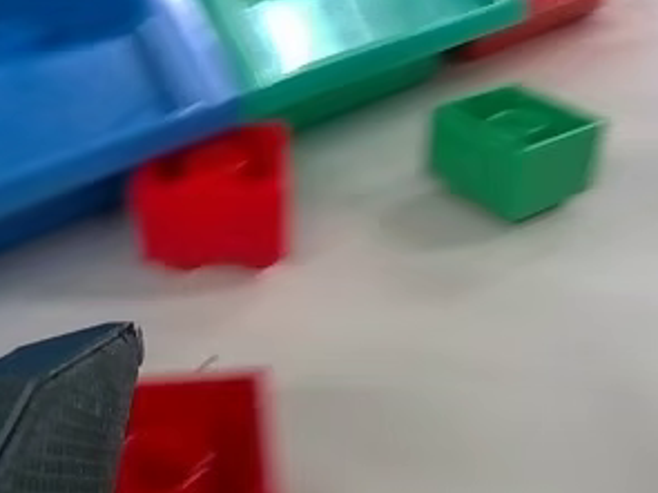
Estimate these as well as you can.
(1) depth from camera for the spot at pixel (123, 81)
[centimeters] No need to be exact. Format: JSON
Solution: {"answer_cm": 19}
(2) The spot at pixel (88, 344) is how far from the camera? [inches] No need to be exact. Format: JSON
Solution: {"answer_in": 4}
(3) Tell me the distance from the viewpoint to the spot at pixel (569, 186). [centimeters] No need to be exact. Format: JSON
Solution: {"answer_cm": 23}
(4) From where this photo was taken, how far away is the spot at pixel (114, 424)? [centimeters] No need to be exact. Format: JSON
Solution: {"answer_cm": 10}
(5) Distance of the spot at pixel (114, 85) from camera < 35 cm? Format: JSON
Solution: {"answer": true}
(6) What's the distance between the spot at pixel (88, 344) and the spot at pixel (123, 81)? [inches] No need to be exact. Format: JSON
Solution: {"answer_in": 5}
